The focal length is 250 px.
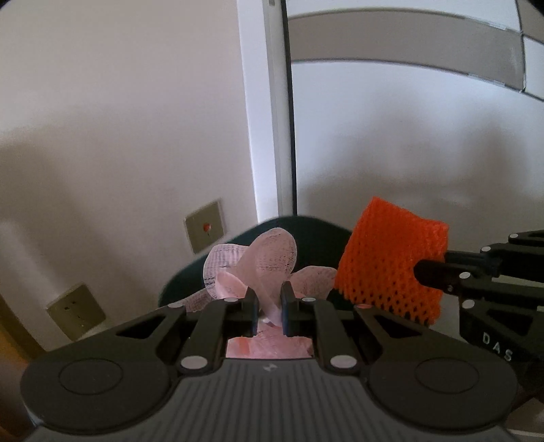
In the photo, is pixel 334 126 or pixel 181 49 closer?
pixel 181 49

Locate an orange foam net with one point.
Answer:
(391,265)

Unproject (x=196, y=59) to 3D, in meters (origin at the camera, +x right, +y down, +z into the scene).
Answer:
(-0.132, -0.274, 0.335)

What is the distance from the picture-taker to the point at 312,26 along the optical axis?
347mm

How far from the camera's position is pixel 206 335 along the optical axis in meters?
0.071

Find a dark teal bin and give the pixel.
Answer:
(306, 231)

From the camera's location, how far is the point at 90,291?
0.301 metres

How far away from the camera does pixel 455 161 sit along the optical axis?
322 mm

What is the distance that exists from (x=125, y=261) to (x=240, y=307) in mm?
336

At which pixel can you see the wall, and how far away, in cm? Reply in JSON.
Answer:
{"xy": [119, 136], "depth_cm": 28.8}

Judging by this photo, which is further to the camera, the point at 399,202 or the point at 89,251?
the point at 399,202

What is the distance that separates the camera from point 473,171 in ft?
1.007

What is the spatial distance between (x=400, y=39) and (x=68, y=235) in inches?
22.38

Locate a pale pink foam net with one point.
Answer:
[258, 265]

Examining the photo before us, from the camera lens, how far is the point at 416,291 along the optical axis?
0.155 m

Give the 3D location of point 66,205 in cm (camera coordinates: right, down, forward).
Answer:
(-28.0, -2.7, 25.0)

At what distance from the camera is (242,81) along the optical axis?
0.425m

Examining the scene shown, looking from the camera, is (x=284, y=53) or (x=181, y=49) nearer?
(x=181, y=49)

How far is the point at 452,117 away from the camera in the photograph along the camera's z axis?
0.293m

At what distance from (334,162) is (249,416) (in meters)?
0.473

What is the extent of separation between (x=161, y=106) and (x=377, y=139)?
1.174 feet
